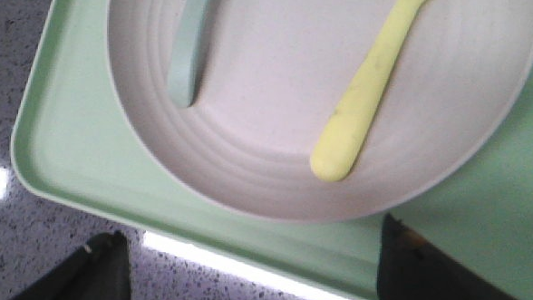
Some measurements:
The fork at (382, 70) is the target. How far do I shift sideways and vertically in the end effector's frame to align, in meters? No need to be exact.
0.07 m to the right, 0.02 m up
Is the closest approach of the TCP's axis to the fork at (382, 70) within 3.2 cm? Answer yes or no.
no
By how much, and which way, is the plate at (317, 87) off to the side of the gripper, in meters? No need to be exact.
0.04 m to the right
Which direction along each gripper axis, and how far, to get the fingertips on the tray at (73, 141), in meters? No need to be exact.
0.11 m to the left, 0.03 m down, 0.17 m forward
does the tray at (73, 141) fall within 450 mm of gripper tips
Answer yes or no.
yes
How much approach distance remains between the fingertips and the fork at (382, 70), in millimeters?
roughly 137 mm
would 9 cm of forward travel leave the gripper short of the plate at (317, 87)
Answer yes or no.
yes
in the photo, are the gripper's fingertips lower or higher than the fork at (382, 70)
lower
